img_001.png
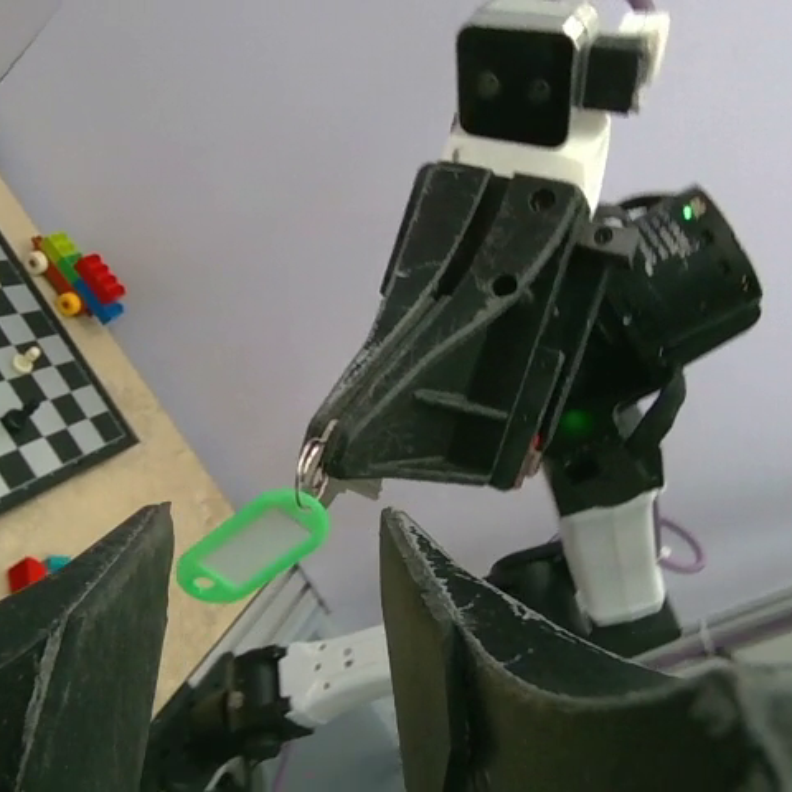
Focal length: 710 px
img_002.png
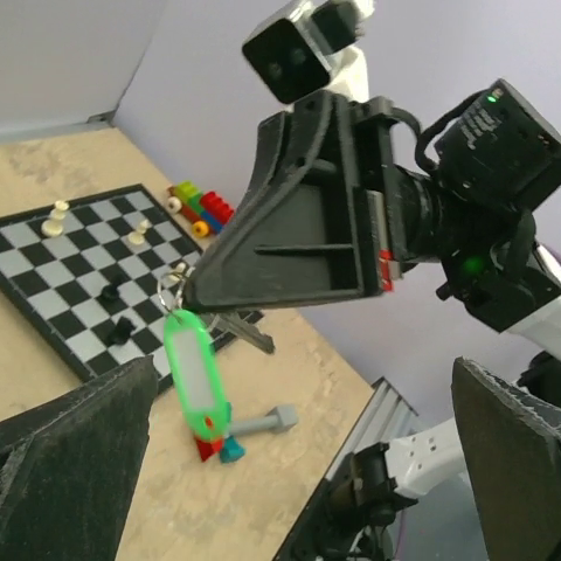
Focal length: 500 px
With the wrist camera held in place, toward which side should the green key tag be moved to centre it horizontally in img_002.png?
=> right
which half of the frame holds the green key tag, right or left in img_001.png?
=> left
